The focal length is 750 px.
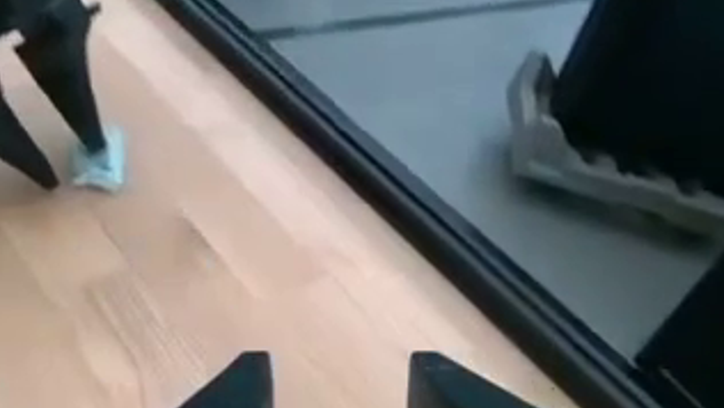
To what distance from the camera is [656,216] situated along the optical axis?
7.384ft

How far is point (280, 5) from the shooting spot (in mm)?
2606

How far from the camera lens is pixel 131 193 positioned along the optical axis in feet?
1.316

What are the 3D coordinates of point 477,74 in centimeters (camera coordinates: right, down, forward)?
(38.2, -43.7, 263.7)

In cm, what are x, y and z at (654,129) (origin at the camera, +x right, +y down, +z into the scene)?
(78.8, -19.9, 216.4)

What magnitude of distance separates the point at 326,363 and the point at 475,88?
2.273 meters

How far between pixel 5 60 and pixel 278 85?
0.589 ft

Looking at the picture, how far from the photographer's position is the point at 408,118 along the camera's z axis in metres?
2.279

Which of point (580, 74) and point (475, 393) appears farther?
point (580, 74)

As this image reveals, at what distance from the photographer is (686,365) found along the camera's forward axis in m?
1.664

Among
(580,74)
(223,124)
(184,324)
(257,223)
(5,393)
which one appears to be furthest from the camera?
(580,74)

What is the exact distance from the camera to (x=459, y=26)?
2.900m

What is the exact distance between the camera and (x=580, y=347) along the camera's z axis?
0.397 metres

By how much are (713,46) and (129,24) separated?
5.913 ft

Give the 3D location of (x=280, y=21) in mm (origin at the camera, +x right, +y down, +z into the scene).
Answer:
(-281, -608, 2516)

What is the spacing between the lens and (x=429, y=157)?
214.8cm

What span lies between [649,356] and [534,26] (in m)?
1.722

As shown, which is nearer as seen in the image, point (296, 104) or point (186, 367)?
point (186, 367)

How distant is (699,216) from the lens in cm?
218.7

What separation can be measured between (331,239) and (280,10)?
7.453ft

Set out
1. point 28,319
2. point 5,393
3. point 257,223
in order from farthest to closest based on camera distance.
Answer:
point 257,223 > point 28,319 > point 5,393

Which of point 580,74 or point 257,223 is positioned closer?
point 257,223

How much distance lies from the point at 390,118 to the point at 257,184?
182.6 cm
